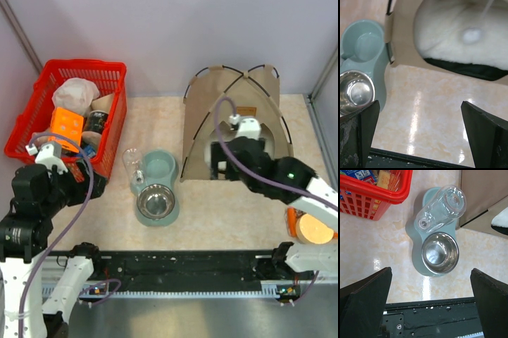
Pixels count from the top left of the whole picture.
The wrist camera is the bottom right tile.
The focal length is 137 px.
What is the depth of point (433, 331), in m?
0.447
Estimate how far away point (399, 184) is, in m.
0.219
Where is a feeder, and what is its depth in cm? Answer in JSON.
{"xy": [420, 261], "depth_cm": 41.2}
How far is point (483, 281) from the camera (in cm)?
11.2
